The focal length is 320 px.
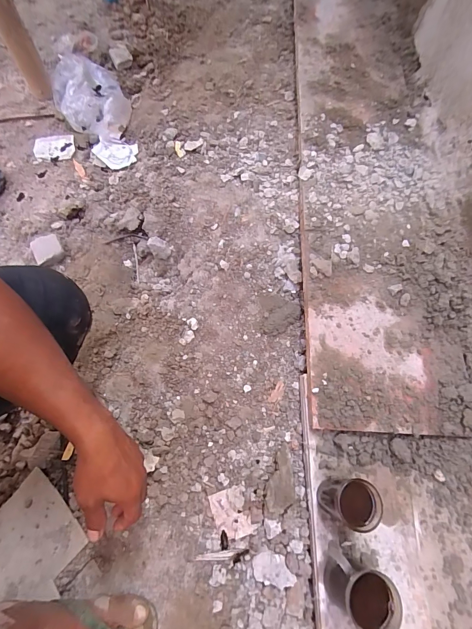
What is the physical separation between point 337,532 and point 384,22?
4.715ft

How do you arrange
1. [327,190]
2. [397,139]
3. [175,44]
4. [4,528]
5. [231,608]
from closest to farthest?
[231,608]
[4,528]
[327,190]
[397,139]
[175,44]

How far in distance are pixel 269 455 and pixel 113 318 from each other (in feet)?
1.354

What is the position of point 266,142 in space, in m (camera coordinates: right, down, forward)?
(0.078, -0.444, 0.833)

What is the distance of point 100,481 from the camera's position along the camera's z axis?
36.7 cm

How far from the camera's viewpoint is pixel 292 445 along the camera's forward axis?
0.579 m

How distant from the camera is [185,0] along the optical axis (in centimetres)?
114.1

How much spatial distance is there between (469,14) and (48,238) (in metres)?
1.115

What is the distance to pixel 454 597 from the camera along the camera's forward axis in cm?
48.3

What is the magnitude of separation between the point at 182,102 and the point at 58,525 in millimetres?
1017

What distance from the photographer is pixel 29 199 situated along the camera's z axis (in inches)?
32.04

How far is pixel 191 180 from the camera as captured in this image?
79.0 centimetres

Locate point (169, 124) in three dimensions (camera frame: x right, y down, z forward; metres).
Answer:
(-0.180, -0.515, 0.873)

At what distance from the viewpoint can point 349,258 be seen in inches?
25.84

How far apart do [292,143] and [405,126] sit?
29.1 cm

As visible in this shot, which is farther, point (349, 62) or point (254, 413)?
point (349, 62)

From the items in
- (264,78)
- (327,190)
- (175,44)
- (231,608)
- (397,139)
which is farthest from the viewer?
(175,44)

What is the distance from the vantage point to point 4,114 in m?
0.905

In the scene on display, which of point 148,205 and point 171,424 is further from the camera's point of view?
point 148,205

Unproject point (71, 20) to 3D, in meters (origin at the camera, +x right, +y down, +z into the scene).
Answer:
(-0.550, -0.985, 1.080)

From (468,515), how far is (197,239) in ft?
2.353

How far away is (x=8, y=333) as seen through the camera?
1.074 ft

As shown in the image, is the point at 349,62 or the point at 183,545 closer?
the point at 183,545
